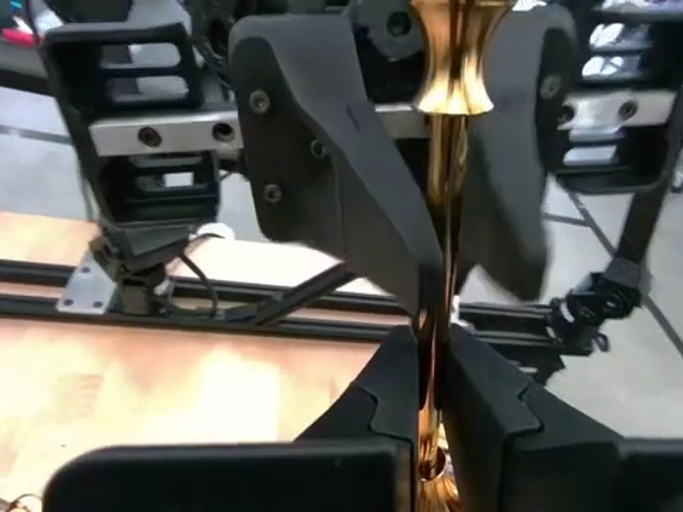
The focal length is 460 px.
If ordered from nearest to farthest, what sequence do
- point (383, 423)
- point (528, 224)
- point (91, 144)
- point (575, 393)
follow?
point (383, 423), point (528, 224), point (91, 144), point (575, 393)

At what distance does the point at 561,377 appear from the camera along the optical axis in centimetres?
180.0

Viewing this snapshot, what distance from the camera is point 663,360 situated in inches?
78.53

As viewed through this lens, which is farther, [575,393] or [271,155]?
[575,393]

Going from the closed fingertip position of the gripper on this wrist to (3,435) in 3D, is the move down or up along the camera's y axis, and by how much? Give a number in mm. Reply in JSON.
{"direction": "down", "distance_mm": 151}

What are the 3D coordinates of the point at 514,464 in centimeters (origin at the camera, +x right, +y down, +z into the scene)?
(2.1, 2.6, 5.4)

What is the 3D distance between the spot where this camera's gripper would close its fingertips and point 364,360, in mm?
516

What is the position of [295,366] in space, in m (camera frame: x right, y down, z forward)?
(-0.057, 0.138, 0.582)

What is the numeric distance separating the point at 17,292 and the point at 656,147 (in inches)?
25.49

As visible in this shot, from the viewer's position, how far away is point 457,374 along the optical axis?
0.079 meters

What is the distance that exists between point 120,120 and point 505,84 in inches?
4.09

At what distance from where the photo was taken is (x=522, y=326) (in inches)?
27.21

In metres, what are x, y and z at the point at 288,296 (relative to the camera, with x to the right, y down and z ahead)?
(-0.065, 0.050, 0.576)

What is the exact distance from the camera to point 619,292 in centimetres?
59.7

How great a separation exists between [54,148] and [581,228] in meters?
2.909

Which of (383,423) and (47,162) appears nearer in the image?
(383,423)

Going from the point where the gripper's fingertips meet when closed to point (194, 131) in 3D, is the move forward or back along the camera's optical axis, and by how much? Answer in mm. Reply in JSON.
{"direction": "forward", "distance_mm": 29}

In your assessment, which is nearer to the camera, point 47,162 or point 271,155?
point 271,155

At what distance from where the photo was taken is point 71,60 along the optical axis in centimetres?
12.2

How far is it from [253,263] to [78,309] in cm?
23.2

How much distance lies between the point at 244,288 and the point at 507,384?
0.582 m

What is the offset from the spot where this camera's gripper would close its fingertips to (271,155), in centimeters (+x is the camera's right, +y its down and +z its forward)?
(-3.7, -4.7, 1.6)

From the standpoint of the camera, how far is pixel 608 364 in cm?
190.1

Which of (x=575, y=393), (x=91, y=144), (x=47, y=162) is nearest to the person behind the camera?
(x=91, y=144)

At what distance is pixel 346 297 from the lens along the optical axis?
2.167ft

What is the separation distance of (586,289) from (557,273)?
1.907 m

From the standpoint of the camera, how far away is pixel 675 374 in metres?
1.936
